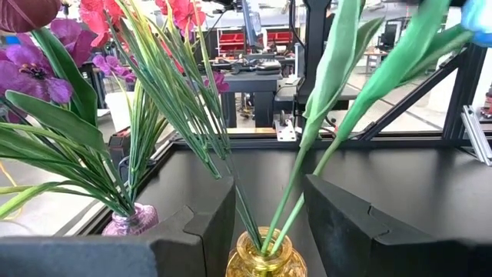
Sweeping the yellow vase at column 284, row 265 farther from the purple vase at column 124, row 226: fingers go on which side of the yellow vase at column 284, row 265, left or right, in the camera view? left
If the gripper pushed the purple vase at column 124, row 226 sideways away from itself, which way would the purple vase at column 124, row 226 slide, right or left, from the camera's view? left
